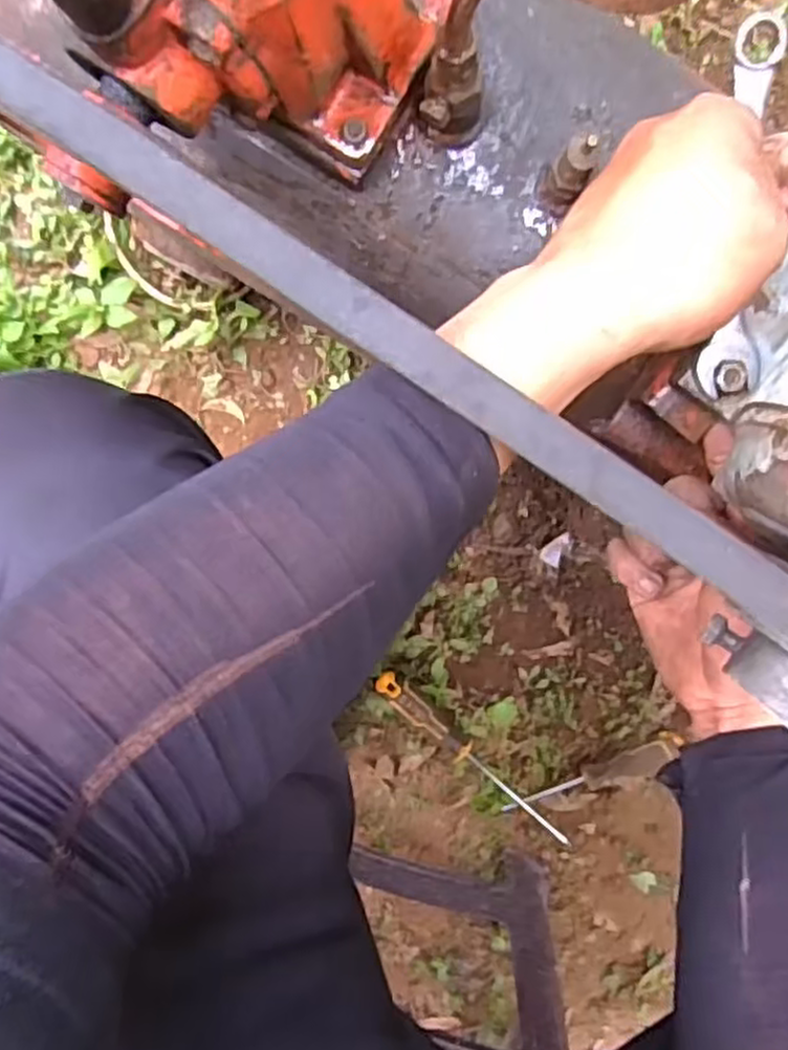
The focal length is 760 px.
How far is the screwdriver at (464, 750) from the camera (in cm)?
72.4
